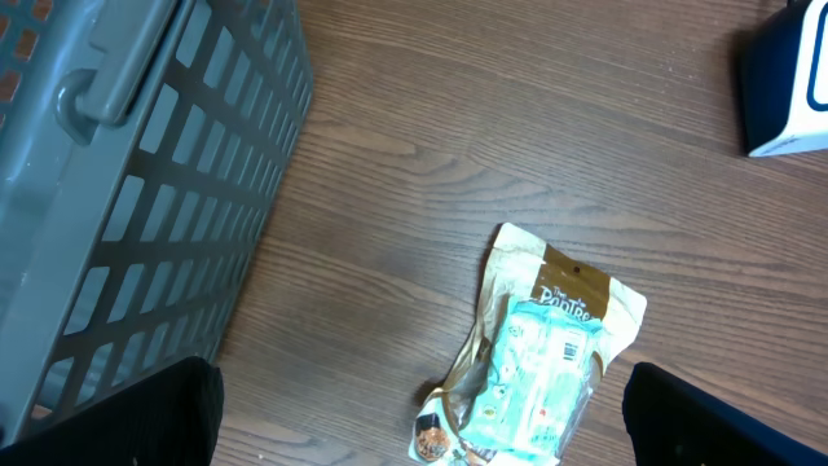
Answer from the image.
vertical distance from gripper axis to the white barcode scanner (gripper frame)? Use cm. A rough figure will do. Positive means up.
+5
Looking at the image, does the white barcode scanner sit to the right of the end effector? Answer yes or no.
Yes.
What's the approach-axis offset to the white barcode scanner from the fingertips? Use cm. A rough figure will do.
30
